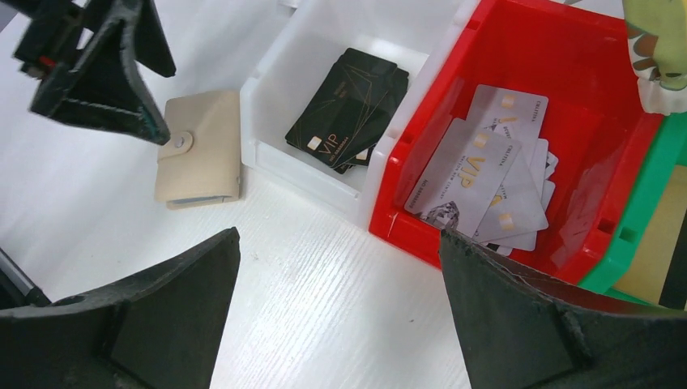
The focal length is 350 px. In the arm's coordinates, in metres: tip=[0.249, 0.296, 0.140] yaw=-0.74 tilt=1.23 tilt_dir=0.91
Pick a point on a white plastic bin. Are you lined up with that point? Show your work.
White plastic bin: at (402, 30)
Going straight down, the gripper lands at: (376, 271)
Gap right in the picture ≈ 0.031 m
Gap up in the picture ≈ 0.203 m
Picture right, in the arm's axes = (cos(yaw), sin(yaw)) = (cos(-0.74), sin(-0.74)) = (0.738, -0.674)
Picture up, in the arm's axes = (-sin(yaw), cos(yaw)) = (0.674, 0.738)
Move = gap right × picture right + gap up × picture up = 0.031 × (0.738, -0.674) + 0.203 × (0.674, 0.738) = (0.160, 0.129) m
Goal = tip + move = (0.249, 0.296) + (0.160, 0.129) = (0.409, 0.425) m
Length of the move = √(0.160² + 0.129²) = 0.206 m
Lined up (within 0.02 m)? 0.206 ≥ 0.02, so no
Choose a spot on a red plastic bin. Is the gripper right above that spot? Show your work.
Red plastic bin: at (542, 48)
Going straight down, the gripper lands at: (376, 271)
Gap right in the picture ≈ 0.125 m
Gap up in the picture ≈ 0.142 m
Picture right, in the arm's axes = (cos(yaw), sin(yaw)) = (cos(-0.74), sin(-0.74)) = (0.738, -0.674)
Picture up, in the arm's axes = (-sin(yaw), cos(yaw)) = (0.674, 0.738)
Move = gap right × picture right + gap up × picture up = 0.125 × (0.738, -0.674) + 0.142 × (0.674, 0.738) = (0.188, 0.021) m
Goal = tip + move = (0.249, 0.296) + (0.188, 0.021) = (0.437, 0.317) m
Length of the move = √(0.188² + 0.021²) = 0.189 m
Lined up (within 0.02 m)? 0.189 ≥ 0.02, so no
